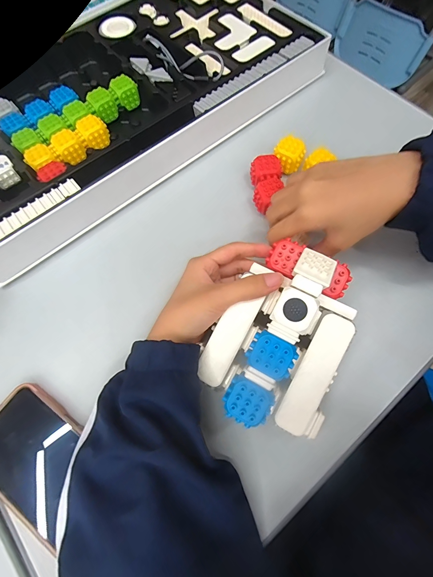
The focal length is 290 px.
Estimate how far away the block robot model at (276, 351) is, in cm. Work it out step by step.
Edge pixels: (309, 248), (246, 427)
Physical span ~ 16.3 cm
Span in pixels = sqrt((309 - 246)**2 + (427 - 248)**2) = 190 px
Distance = focal length * physical span / span in pixels = 290 * 16.3 / 190 = 24.9 cm
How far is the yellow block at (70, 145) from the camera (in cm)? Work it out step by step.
Edge pixels: (57, 132), (80, 163)
Physical span ~ 5.0 cm
Span in pixels = sqrt((80 - 57)**2 + (163 - 132)**2) = 39 px
Distance = focal length * physical span / span in pixels = 290 * 5.0 / 39 = 37.2 cm
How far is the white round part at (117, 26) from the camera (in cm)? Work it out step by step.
Edge pixels: (98, 27), (136, 27)
Physical span ~ 5.7 cm
Span in pixels = 136 - 98 = 38 px
Distance = focal length * physical span / span in pixels = 290 * 5.7 / 38 = 43.5 cm
